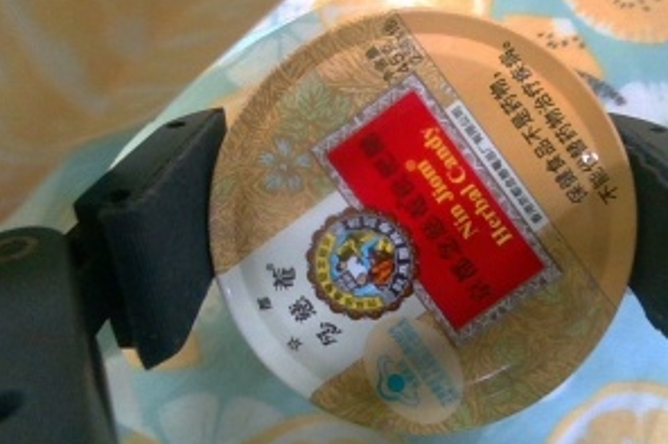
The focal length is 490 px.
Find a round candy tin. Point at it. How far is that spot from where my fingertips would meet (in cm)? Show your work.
Where the fingertips would meet: at (398, 166), depth ≈ 10.8 cm
Round candy tin: at (425, 199), depth ≈ 7.3 cm
Ahead = object depth - fingertip depth = 7.3 - 10.8 = -3.5 cm
Right of the fingertips ≈ 0.3 cm
Down from the fingertips ≈ 0.6 cm
Total distance = √(ahead² + right² + down²) = √((-3.5)² + 0.3² + 0.6²) = 3.6 cm
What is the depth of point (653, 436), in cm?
10.5
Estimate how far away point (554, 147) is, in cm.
7.3
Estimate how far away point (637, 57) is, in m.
0.139
